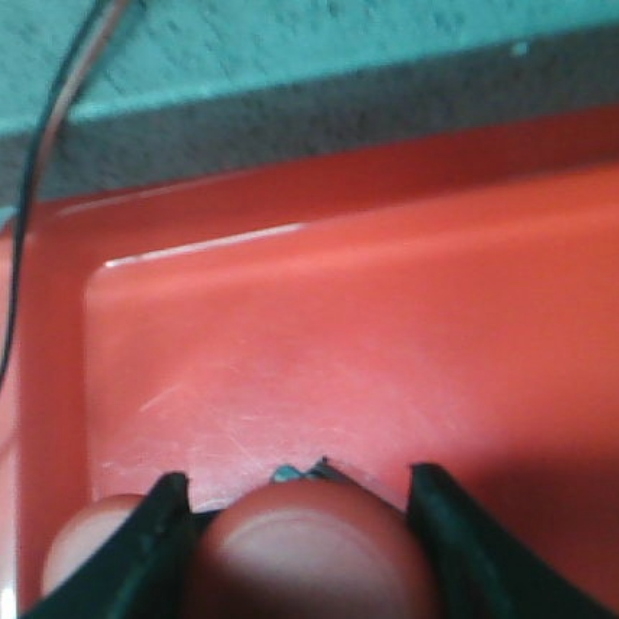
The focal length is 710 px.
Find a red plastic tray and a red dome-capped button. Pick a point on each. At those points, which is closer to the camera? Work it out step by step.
Red plastic tray: pixel (589, 333), depth ~ 23.8 cm
Red dome-capped button: pixel (310, 587), depth ~ 8.5 cm
Compare the depths: 8.5 < 23.8
Answer: red dome-capped button
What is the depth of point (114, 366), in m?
0.263
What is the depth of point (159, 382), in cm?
25.9
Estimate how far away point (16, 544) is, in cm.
22.2
